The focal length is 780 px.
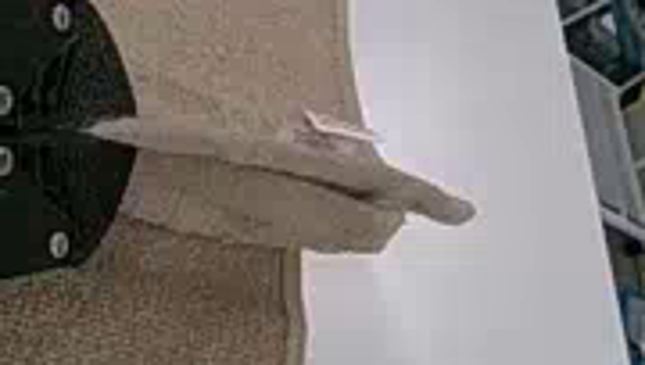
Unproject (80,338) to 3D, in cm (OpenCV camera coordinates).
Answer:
(-6.7, 4.3, 22.9)

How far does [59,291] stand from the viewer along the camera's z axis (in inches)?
9.08

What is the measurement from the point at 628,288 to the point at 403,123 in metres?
1.92

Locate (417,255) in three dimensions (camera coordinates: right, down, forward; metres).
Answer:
(0.041, 0.031, 0.330)

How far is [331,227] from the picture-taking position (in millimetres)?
278

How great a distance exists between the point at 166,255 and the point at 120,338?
3.2 centimetres

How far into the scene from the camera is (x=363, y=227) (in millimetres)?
283

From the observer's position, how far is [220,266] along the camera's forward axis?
267 mm

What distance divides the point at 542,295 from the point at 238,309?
0.17 metres

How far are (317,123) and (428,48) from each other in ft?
0.36

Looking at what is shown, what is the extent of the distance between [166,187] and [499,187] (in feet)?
0.64

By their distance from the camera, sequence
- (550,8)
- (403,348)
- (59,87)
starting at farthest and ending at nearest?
1. (550,8)
2. (403,348)
3. (59,87)

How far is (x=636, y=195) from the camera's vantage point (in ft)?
7.05

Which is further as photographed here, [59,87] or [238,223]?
[238,223]

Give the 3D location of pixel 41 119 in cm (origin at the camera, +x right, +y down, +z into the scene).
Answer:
(-6.6, -1.5, 19.0)

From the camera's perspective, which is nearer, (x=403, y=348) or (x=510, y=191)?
(x=403, y=348)

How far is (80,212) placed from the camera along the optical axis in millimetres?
200

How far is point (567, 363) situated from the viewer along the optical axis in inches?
14.23

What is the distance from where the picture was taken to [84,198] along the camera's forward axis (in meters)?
0.20

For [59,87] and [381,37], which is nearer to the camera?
[59,87]

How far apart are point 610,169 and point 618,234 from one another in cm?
19.3

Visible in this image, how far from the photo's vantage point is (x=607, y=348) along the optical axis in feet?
1.27

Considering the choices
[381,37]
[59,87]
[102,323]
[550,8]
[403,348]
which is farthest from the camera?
[550,8]
